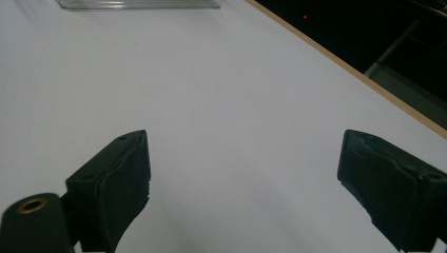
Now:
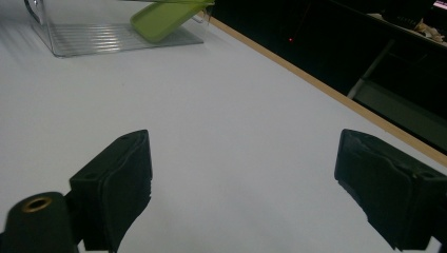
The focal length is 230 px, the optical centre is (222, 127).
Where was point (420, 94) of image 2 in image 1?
[436, 82]
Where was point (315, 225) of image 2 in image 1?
[336, 202]
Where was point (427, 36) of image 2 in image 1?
out of view
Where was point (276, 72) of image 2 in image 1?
[296, 44]
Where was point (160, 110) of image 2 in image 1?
[176, 73]
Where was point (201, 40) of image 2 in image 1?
[218, 5]
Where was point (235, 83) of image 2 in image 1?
[254, 53]
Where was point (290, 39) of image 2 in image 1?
[305, 16]
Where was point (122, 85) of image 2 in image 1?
[135, 45]
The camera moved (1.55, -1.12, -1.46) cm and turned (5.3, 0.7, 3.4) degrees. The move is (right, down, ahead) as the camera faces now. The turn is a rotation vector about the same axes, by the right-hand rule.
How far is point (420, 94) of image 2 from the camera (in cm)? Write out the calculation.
In image 1: (436, 82)
Lens distortion: small
With the camera's turn undone = (436, 82) rotated by (-5.3, -0.7, -3.4) degrees = (425, 92)
Disparity in x = 425 - 420 = 5 px, too small to triangulate
Depth by eye ≈ 144.2 cm
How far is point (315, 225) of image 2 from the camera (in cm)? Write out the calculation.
In image 1: (336, 202)
Lens distortion: small
With the camera's turn undone = (336, 202) rotated by (-5.3, -0.7, -3.4) degrees = (341, 219)
Disparity in x = 341 - 315 = 26 px
Pixels from centre = 341 - 222 = 119 px
Depth = (focal length · move right - pixels from centre · move ahead) / disparity = (230 · 1.55 - 119 · (-1.46)) / 26 = (356.5 - (-173.74)) / 26 = 530.24 / 26 = 20.4 cm
